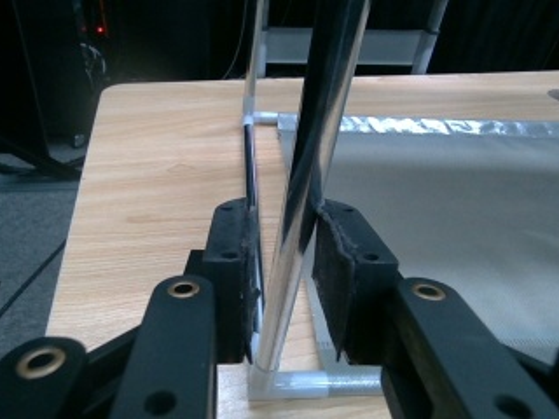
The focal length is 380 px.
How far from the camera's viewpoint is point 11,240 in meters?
0.998

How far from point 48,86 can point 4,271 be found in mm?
600

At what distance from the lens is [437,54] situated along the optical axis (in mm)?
2133

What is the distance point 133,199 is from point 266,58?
4.827 ft

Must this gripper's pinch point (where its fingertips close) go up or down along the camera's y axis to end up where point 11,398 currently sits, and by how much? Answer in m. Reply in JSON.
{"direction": "down", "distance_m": 0.017}

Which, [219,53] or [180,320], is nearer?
[180,320]

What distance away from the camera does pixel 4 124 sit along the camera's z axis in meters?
1.081

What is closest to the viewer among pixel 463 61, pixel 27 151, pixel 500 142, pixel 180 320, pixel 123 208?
pixel 180 320

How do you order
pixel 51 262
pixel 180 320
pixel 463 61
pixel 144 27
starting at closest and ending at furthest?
pixel 180 320 < pixel 51 262 < pixel 144 27 < pixel 463 61

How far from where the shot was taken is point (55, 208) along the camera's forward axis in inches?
43.81

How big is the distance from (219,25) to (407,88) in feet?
4.408

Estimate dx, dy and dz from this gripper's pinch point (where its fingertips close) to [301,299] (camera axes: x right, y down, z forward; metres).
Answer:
(0.012, 0.043, 0.101)

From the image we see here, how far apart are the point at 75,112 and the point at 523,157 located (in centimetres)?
132.8

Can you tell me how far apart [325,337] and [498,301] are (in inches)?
4.25

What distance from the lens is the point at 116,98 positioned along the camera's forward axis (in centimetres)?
38.6

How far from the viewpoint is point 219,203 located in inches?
10.71

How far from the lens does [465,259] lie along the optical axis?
253 mm

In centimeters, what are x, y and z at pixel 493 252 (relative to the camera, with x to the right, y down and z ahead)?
(14.0, 2.8, 26.2)

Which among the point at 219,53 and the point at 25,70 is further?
the point at 219,53

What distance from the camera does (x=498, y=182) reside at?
0.328m

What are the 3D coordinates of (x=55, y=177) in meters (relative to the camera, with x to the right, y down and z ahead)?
(-0.746, -0.107, 1.196)

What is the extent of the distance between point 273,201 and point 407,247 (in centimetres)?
9.6

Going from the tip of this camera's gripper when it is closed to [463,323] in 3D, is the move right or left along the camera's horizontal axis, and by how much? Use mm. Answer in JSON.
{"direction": "right", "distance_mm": 30}

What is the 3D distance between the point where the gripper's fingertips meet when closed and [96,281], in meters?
0.144

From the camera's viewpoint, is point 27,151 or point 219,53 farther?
point 219,53

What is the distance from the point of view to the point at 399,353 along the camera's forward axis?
0.238 feet

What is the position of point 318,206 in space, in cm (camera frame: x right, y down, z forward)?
(0.9, -0.1, 9.3)
